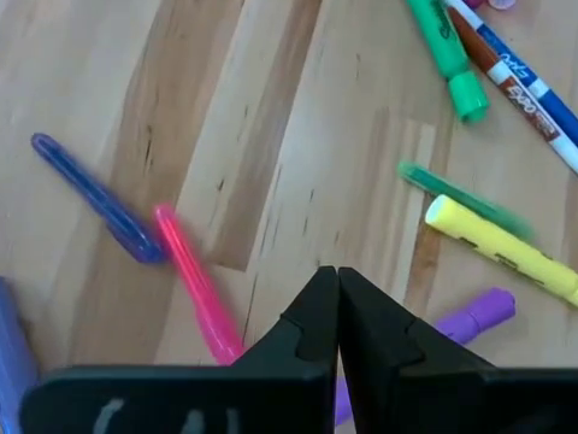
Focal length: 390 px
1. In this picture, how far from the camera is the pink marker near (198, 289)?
Approximately 7.6 inches.
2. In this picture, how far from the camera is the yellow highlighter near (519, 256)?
Approximately 8.1 inches.
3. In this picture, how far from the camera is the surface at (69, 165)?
Approximately 7.7 inches.
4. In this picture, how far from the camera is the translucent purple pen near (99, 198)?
Approximately 7.6 inches.
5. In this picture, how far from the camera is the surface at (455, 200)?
Approximately 8.7 inches.
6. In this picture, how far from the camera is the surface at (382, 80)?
Approximately 9.2 inches.
